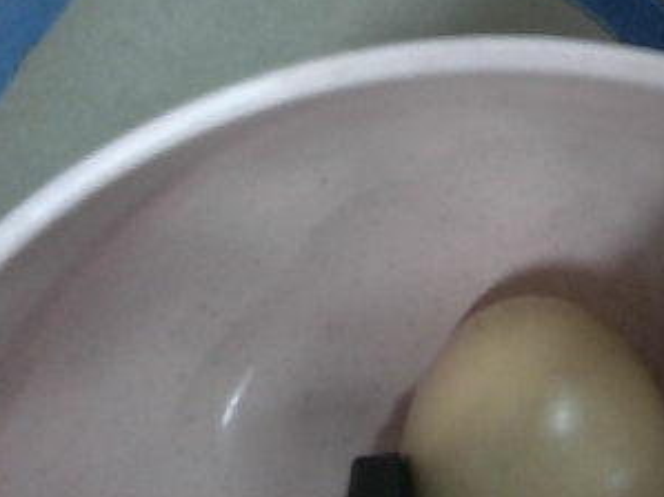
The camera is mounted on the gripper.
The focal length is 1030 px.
<question>Of the two, pixel (618,438) and pixel (263,25), which is closest to the camera?</question>
<answer>pixel (618,438)</answer>
<question>Of the two, pixel (236,178) and pixel (343,85), which is closest to the camera?</question>
<answer>pixel (343,85)</answer>
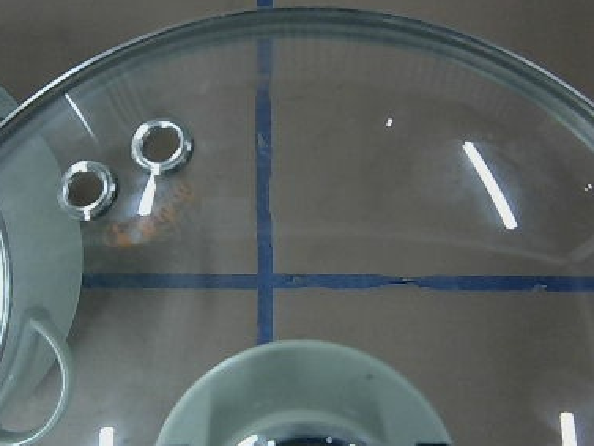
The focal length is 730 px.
<question>Of the two, pixel (405,8) and pixel (200,402), which is closest to the camera?</question>
<answer>pixel (200,402)</answer>
<question>Of the two, pixel (107,415) and pixel (167,55), which is closest to the camera?</question>
<answer>pixel (167,55)</answer>
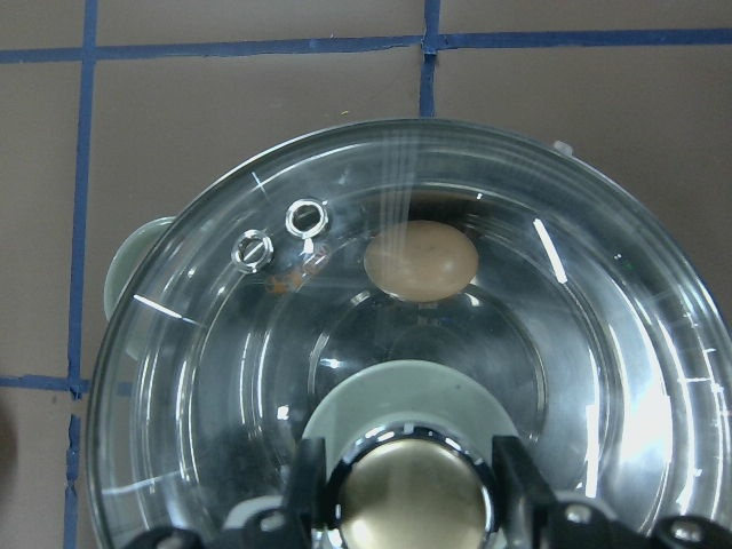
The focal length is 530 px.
<question>Of the two, pixel (95,189) and pixel (311,428), which is closest to the camera?</question>
<answer>pixel (311,428)</answer>
<question>Of the two, pixel (582,485) and pixel (168,340), which is closest to the camera?</question>
<answer>pixel (168,340)</answer>
